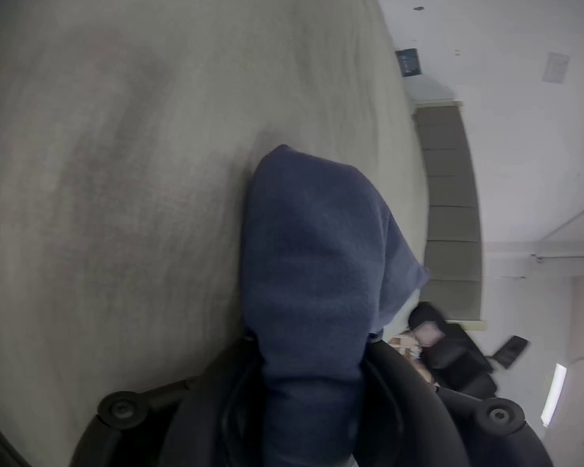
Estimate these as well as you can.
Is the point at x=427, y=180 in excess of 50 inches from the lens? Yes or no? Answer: no
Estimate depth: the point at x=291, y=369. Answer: 2.8 inches
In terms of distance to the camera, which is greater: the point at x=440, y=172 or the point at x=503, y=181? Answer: the point at x=503, y=181
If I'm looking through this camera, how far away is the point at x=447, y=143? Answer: 34.2 inches
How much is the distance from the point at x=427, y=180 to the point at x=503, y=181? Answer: 60.0 inches
